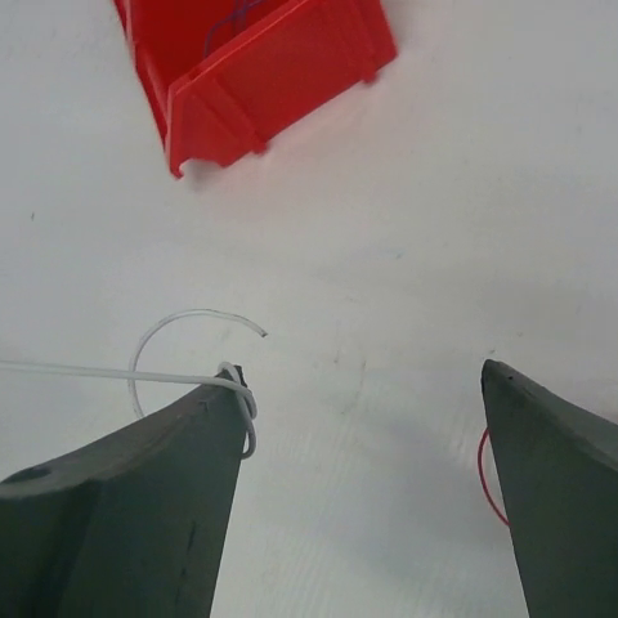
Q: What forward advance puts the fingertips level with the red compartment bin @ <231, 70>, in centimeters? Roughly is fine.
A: 21
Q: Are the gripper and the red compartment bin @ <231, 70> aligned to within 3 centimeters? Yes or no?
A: No.
